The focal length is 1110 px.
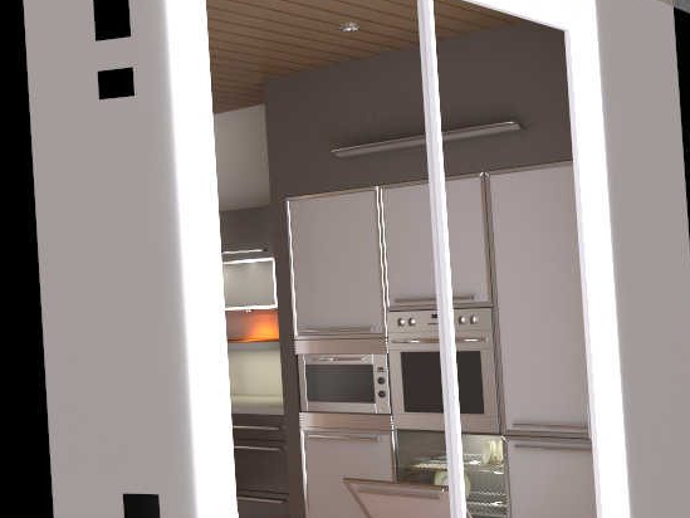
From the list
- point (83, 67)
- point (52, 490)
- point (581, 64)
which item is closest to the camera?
point (52, 490)

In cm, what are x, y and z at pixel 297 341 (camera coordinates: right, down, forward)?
(-26, 44, 597)

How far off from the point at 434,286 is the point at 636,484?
1441 mm

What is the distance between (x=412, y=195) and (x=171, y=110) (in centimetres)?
311

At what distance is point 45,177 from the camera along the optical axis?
220cm

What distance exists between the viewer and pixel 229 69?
5.71 metres

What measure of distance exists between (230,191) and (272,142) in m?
1.06

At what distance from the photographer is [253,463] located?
245 inches

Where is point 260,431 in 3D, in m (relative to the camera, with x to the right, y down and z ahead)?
(-0.47, 0.96, 6.18)

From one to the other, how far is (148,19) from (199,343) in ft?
2.43

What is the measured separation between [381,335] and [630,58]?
182 centimetres

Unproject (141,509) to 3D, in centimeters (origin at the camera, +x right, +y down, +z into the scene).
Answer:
(-44, 54, 235)

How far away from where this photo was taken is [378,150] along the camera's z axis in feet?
18.3

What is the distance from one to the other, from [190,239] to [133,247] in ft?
0.58

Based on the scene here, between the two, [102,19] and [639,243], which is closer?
[102,19]

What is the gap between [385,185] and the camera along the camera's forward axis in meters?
5.62

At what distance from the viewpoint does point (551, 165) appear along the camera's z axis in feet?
16.7

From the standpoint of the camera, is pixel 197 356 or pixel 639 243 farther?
pixel 639 243

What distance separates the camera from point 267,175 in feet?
22.5

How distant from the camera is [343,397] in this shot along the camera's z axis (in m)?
5.80

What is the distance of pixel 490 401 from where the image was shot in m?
5.29

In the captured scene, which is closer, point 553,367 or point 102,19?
point 102,19

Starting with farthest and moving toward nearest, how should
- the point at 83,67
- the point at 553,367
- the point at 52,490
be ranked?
the point at 553,367 > the point at 83,67 > the point at 52,490
